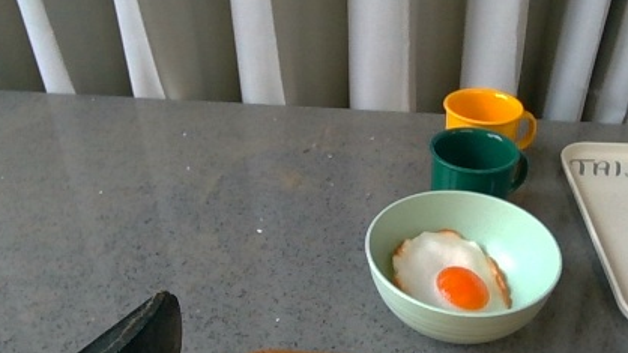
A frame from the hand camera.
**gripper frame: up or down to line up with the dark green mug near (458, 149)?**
Down.

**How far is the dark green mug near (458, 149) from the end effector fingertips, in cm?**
~43.7 cm.

